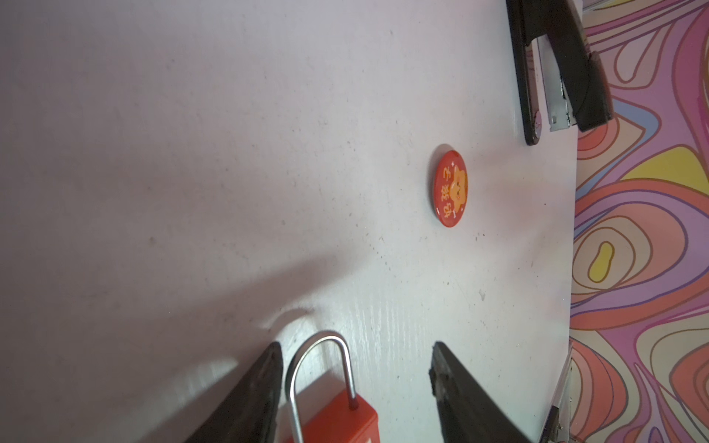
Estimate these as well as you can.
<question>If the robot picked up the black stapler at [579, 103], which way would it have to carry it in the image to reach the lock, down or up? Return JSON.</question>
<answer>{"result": "down"}</answer>
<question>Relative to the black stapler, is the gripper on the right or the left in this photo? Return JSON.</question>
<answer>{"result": "left"}</answer>
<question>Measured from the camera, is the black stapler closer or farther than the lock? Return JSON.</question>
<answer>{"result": "farther"}</answer>
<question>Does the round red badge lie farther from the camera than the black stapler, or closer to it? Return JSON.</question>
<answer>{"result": "closer"}</answer>
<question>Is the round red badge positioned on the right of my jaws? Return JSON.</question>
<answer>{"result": true}</answer>
